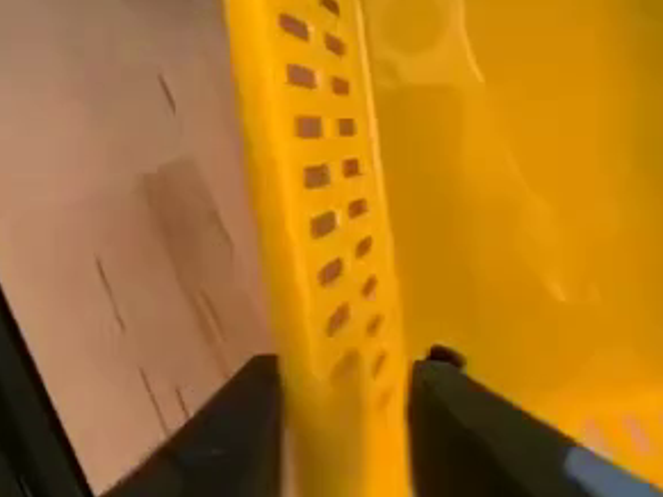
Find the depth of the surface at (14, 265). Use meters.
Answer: About 0.153 meters.
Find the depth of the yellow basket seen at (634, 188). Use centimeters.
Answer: Approximately 14.3 centimeters.
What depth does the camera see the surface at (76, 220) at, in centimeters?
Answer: Around 15.1 centimeters.
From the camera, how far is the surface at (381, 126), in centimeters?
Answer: That's 14.3 centimeters.
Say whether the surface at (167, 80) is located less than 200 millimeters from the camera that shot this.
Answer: yes
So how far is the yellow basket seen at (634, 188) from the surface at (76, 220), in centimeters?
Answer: Around 11.0 centimeters.
